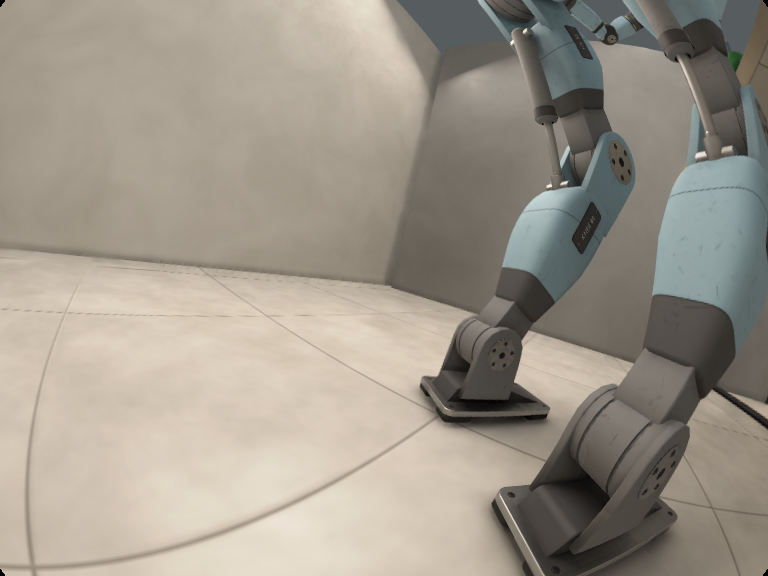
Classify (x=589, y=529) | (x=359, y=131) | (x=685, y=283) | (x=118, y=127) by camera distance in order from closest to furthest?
(x=589, y=529) < (x=685, y=283) < (x=118, y=127) < (x=359, y=131)

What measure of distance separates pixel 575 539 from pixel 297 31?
191.5 centimetres

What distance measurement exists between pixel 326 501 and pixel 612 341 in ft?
5.543

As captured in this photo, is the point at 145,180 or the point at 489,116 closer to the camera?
the point at 145,180

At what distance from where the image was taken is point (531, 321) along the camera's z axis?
414 mm

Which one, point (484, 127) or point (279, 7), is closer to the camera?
point (279, 7)

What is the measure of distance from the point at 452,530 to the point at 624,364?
1468mm

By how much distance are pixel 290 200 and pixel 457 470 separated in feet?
4.663

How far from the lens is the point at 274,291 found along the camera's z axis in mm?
1015

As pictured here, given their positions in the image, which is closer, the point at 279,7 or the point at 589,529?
the point at 589,529

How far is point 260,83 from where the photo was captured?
1.038m

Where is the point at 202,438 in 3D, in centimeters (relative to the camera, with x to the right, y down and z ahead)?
(-18.2, 15.1, 22.0)

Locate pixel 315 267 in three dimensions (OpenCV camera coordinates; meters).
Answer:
(-0.402, -0.120, 1.646)

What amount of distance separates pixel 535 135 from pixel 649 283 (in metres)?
1.166

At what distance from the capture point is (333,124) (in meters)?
1.450

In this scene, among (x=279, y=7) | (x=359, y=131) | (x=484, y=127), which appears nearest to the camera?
(x=279, y=7)

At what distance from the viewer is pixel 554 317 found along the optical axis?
1455 millimetres

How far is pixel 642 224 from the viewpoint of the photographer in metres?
1.134

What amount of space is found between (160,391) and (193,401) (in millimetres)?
48

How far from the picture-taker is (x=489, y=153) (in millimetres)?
1722

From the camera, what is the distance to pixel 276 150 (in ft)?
4.067

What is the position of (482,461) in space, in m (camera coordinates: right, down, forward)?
(0.122, 0.214, 0.295)

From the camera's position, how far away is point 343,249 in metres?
1.787
